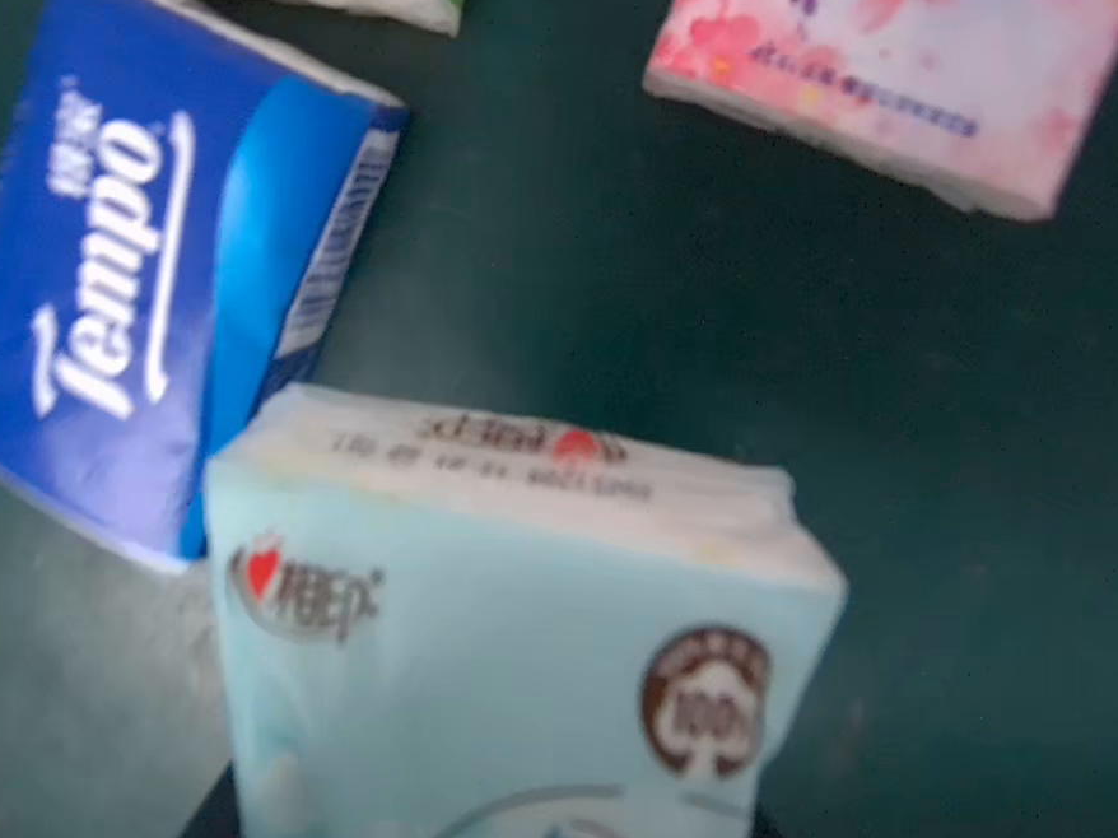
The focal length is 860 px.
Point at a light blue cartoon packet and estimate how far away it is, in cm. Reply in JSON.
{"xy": [520, 681], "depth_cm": 6.3}
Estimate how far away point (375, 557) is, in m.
0.065
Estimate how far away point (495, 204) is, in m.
0.150
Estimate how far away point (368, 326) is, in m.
0.156
